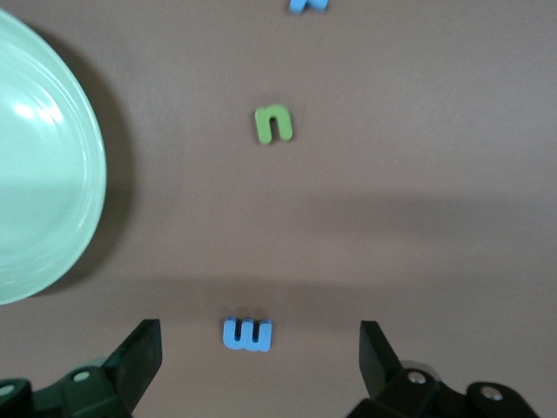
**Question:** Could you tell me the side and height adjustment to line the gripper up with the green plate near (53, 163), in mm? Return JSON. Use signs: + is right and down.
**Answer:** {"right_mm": -149, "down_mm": -90}

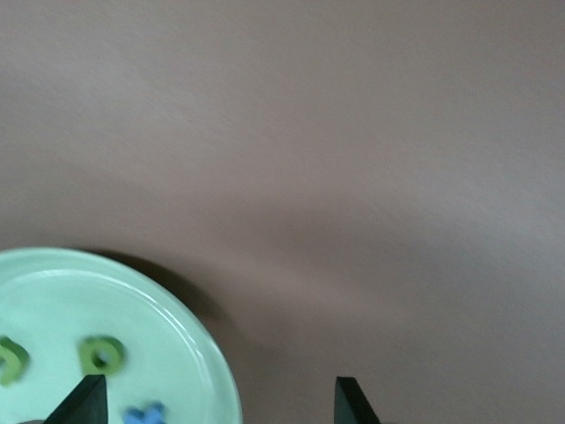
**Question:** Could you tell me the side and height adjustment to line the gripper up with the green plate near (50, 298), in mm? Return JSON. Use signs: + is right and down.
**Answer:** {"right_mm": -104, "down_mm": -28}

